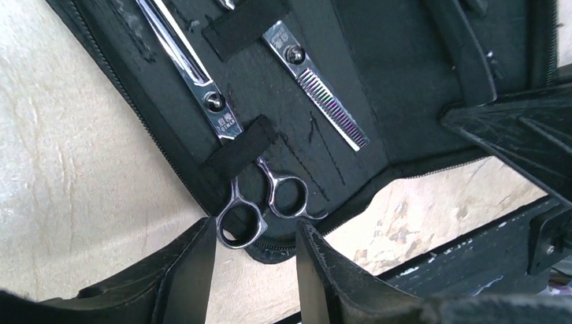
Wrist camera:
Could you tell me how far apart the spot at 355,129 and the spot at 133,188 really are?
The Euclidean distance from the spot at 355,129 to the spot at 133,188 measures 0.122 m.
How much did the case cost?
Can't tell from the photo.
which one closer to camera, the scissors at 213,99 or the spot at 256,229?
Comparing the scissors at 213,99 with the spot at 256,229, the nearer to the camera is the scissors at 213,99.
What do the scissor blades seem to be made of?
They seem to be made of shiny metal.
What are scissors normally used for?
They are normally used for cutting things, such as hair.
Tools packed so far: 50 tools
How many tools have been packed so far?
50 tools have been packed so far.
